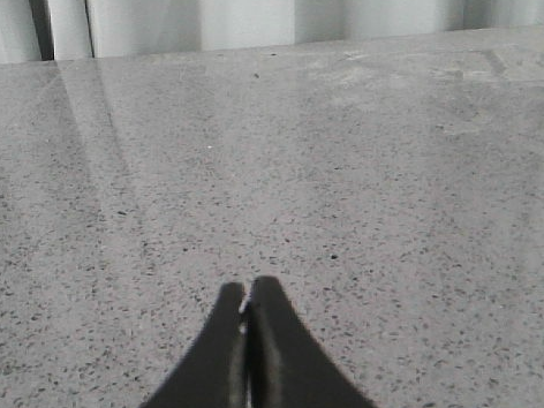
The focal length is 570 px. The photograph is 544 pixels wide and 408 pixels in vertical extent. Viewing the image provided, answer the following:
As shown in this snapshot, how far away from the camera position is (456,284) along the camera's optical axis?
0.256 metres

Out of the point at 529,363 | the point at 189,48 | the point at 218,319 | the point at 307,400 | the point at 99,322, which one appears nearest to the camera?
the point at 307,400

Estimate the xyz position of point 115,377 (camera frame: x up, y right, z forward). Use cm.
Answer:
(-6.5, -5.9, 21.7)

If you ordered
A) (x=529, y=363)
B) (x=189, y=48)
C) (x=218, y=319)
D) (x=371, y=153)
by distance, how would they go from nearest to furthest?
(x=218, y=319) < (x=529, y=363) < (x=371, y=153) < (x=189, y=48)

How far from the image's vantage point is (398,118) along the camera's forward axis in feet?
1.405

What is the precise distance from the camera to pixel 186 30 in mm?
648

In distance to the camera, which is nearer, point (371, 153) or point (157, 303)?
point (157, 303)

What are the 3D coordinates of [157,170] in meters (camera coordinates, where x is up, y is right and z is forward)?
(0.022, -0.076, 0.371)

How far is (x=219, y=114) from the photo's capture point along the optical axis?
1.498ft

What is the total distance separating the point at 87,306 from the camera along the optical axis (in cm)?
25.3

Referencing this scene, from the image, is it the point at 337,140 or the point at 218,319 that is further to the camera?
the point at 337,140

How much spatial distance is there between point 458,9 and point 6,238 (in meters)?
0.564

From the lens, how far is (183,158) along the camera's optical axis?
1.259ft

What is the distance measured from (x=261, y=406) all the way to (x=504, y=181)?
0.280 meters

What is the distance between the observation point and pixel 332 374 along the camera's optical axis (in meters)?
0.081

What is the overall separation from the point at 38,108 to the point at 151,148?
0.155 metres

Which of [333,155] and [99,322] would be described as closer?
[99,322]

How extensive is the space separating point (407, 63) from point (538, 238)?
0.305 m

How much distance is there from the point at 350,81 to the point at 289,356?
453mm

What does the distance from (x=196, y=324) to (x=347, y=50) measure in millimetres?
440

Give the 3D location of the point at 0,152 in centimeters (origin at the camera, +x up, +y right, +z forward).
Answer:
(3.8, -19.9, 41.0)

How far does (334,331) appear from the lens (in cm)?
23.4

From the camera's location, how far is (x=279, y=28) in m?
0.641
